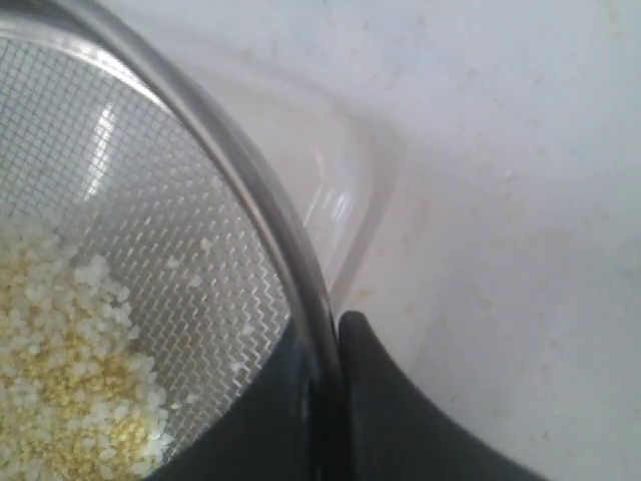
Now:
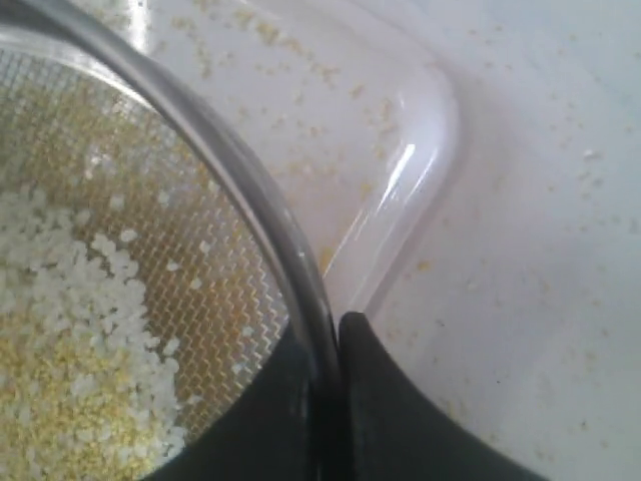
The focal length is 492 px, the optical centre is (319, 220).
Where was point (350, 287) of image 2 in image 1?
hidden
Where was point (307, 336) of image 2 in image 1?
on the gripper
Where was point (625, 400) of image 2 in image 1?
[593, 419]
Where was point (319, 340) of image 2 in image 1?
on the gripper
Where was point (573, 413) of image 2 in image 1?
[541, 435]
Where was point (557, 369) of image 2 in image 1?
[520, 392]
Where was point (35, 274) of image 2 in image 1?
out of view
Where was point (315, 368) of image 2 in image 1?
on the gripper
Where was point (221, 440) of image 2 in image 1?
on the gripper
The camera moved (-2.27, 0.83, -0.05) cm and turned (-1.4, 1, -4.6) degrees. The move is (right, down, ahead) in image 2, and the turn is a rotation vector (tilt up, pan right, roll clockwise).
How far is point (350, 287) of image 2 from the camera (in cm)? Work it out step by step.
In image 1: hidden, so can't triangulate
Estimated depth: about 17.7 cm
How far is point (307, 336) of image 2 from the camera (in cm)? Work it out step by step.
In image 1: it moves with the camera, so can't triangulate
Estimated depth: about 10.1 cm
